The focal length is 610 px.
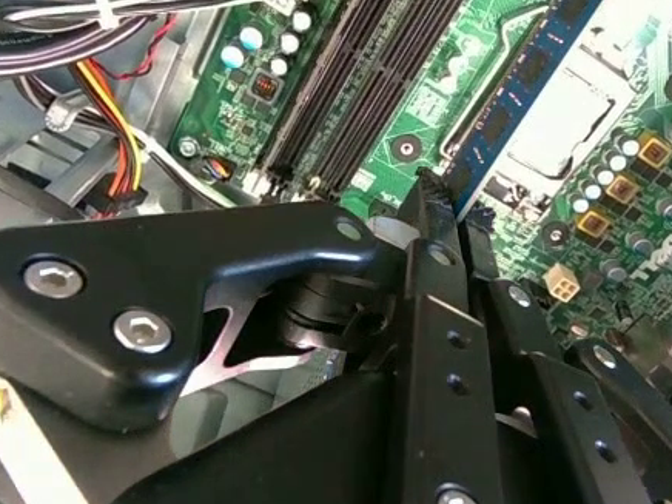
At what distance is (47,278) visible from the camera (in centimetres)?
7.4

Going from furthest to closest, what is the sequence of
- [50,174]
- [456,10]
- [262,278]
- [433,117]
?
[50,174] → [433,117] → [456,10] → [262,278]

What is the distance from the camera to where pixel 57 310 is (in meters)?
0.071

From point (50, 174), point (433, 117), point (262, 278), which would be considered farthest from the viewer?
point (50, 174)

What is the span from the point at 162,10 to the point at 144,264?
102mm

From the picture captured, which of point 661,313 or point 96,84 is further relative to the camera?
point 661,313

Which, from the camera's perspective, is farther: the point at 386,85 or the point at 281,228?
the point at 386,85

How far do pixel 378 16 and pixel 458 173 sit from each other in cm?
7.5

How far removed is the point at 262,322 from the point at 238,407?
0.212 meters

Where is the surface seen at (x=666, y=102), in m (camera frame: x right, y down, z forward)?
(0.124, -0.057, 0.220)

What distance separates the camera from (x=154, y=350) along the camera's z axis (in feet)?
0.234

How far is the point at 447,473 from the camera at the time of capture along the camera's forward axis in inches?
2.59

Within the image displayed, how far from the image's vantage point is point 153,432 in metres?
0.073

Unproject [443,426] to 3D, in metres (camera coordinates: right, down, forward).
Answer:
(0.013, 0.021, 0.073)

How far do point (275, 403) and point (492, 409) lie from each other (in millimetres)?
243

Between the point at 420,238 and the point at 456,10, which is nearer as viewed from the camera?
the point at 420,238

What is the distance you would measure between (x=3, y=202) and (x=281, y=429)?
0.142m

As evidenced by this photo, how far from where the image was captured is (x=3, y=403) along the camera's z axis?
0.073 m

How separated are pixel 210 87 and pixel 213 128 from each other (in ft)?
0.053

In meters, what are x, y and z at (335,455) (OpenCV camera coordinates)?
(0.000, 0.024, 0.071)

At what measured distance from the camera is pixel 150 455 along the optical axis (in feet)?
0.232

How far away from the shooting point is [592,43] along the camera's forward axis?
0.684ft

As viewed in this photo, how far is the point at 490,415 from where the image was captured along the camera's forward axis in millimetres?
79
